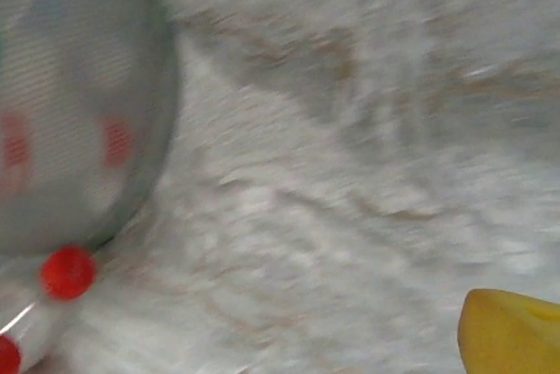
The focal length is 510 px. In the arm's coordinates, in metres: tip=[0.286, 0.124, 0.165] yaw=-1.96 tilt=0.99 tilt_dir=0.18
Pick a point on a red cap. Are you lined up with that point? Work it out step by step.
Red cap: pixel (68, 273)
Going straight down, the gripper lands at: (462, 306)
Offset right in the picture ~ -0.196 m
Offset up in the picture ~ 0.021 m
Picture right, in the arm's axes = (cos(yaw), sin(yaw)) = (cos(-1.96), sin(-1.96)) = (-0.379, -0.925)
Picture up, in the arm's axes = (-sin(yaw), cos(yaw)) = (0.925, -0.379)
Move = offset right * picture right + offset up * picture up = -0.196 * (-0.379, -0.925) + 0.021 * (0.925, -0.379) = (0.094, 0.173) m
New position = tip + move = (0.286, 0.124) + (0.094, 0.173) = (0.380, 0.297) m
Length of the move = sqrt(0.094**2 + 0.173**2) = 0.197 m
Lined up (within 0.02 m)? 0.197 >= 0.02, so no
